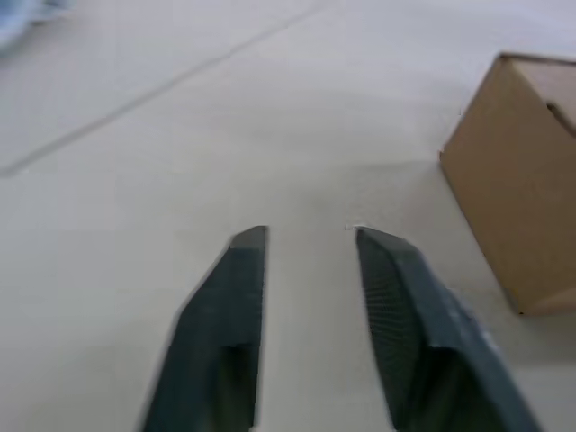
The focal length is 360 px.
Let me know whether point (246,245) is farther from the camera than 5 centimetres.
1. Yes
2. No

1. Yes

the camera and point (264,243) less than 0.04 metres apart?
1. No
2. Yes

1. No

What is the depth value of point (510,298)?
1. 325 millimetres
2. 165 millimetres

2. 165 millimetres

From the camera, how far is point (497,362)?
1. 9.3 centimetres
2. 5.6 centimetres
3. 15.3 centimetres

2. 5.6 centimetres

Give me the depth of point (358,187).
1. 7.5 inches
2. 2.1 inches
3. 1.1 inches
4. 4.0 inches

1. 7.5 inches

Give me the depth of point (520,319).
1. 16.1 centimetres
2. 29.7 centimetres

1. 16.1 centimetres

